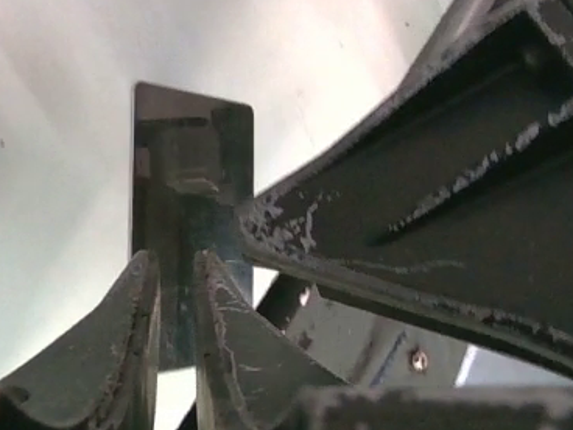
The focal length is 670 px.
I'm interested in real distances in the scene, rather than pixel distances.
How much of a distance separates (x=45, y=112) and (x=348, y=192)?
0.261ft

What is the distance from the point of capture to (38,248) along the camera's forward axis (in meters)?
0.163

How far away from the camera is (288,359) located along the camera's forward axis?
89 millimetres

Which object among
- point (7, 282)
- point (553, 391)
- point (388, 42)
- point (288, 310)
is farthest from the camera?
point (388, 42)

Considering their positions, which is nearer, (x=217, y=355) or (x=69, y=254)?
(x=217, y=355)

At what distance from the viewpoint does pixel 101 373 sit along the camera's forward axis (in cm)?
8.0

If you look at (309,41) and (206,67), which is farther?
(309,41)

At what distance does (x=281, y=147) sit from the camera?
24.4 centimetres

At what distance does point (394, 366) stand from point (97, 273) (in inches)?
6.19

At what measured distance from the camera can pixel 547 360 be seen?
12.2cm

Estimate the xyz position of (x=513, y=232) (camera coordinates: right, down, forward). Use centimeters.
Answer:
(4.1, 0.3, 13.0)

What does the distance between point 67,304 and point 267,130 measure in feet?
0.328

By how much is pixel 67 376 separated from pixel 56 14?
4.74 inches

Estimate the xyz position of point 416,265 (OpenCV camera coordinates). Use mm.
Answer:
(25, 10, 136)

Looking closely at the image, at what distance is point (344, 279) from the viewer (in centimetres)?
14.2

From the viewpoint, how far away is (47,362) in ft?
0.273

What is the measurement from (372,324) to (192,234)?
10.8 cm

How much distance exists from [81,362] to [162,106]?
126 mm

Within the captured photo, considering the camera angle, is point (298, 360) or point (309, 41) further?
point (309, 41)

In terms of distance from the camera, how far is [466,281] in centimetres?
13.1

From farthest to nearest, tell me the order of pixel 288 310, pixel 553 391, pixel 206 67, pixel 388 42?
1. pixel 388 42
2. pixel 288 310
3. pixel 206 67
4. pixel 553 391

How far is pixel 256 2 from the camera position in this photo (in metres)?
0.234

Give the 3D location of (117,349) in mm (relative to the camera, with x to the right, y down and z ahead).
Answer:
(-23, 18, 89)
